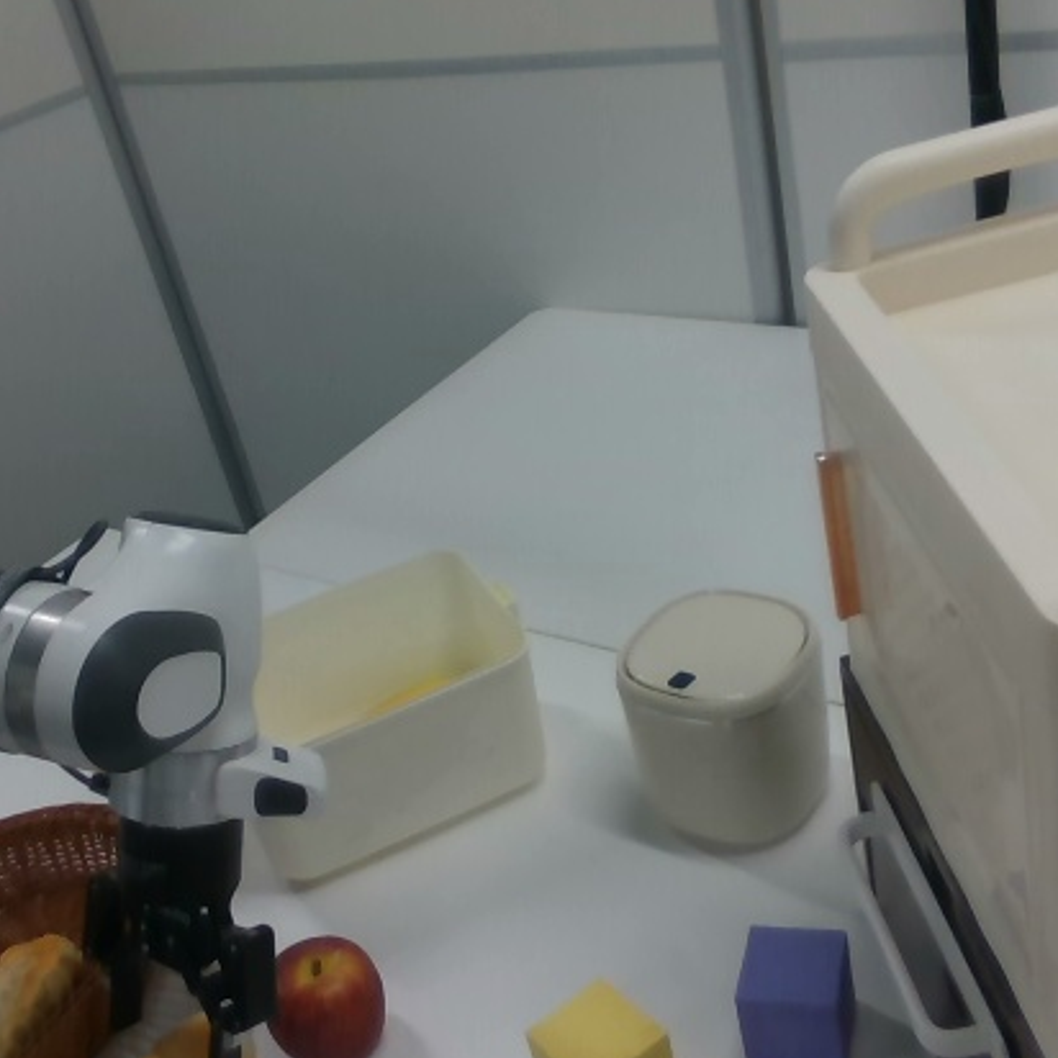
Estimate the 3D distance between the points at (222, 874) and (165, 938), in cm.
5.6
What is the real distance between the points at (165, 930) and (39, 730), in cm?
20.6
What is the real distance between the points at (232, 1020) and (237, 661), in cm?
22.0
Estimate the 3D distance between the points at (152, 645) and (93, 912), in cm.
26.7
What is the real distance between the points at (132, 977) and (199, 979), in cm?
8.9
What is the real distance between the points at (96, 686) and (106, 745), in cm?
3.4
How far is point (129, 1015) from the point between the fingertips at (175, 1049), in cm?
4.4
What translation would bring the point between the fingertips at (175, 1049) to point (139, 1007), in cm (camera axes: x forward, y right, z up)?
2.9, -2.9, 1.9
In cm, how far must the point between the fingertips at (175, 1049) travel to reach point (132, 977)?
5.5
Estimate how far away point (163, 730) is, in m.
0.833
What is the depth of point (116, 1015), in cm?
101.0
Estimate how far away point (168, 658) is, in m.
0.825
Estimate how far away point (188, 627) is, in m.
0.853
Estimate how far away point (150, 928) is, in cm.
96.6
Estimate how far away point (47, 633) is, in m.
0.812
